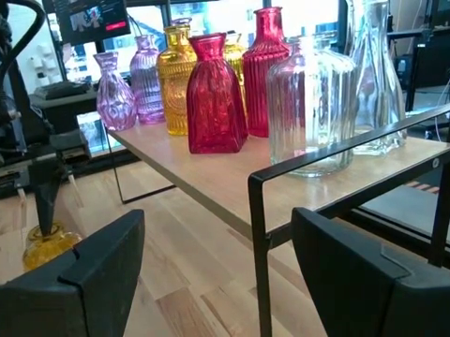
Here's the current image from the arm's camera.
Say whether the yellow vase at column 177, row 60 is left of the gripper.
yes
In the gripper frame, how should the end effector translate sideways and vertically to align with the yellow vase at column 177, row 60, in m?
Shift 0.026 meters left and 0.051 meters up.
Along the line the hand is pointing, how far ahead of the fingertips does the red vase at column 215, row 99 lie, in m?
0.197 meters ahead.
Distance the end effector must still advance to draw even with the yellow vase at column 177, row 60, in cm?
The yellow vase at column 177, row 60: 28.4 centimeters.
